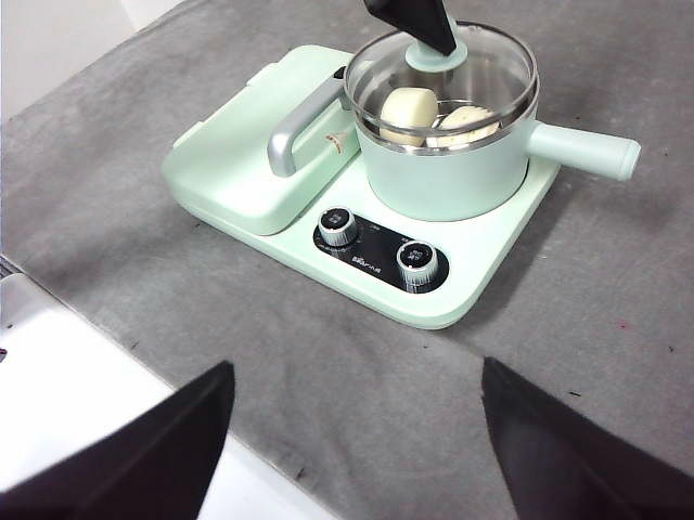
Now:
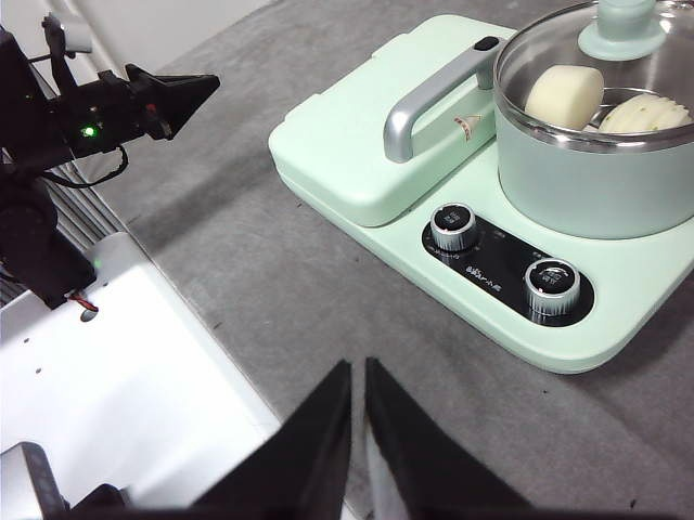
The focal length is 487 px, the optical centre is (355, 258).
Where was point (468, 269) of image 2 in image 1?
[354, 259]
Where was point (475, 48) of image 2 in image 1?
[335, 76]
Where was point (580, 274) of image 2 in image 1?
[436, 250]
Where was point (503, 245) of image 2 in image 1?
[378, 235]
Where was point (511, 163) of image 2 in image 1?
[375, 168]
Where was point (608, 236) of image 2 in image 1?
[455, 218]
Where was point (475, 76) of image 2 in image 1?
[338, 99]
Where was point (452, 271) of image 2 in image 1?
[342, 262]
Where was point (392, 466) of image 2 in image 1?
on the gripper
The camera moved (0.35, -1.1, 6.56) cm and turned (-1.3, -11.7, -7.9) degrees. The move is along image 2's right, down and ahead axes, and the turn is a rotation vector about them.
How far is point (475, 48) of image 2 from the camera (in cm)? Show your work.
In image 1: (335, 76)
Lens distortion: small
Corrected for the turn = (335, 76) rotated by (1.3, 11.7, 7.9) degrees = (462, 66)
Disparity in y = 66 - 48 = 18 px
Pixels from centre = 66 - 258 = -192 px
Depth = (focal length × move down - pixels from centre × move ahead) / disparity = (487 × (-1.1) - (-192) × 6.56) / 18 = (-535.7 - (-1259.52)) / 18 = 723.82 / 18 = 40.2 cm
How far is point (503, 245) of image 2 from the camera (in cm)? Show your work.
In image 1: (378, 235)
Lens distortion: small
Corrected for the turn = (378, 235) rotated by (1.3, 11.7, 7.9) degrees = (484, 234)
Disparity in x = 484 - 503 = -19 px
Pixels from centre = 484 - 355 = 129 px
Depth = (focal length × move right - pixels from centre × move ahead) / disparity = (487 × 0.35 - 129 × 6.56) / (-19) = (170.45 - 846.24) / (-19) = -675.79 / (-19) = 35.6 cm
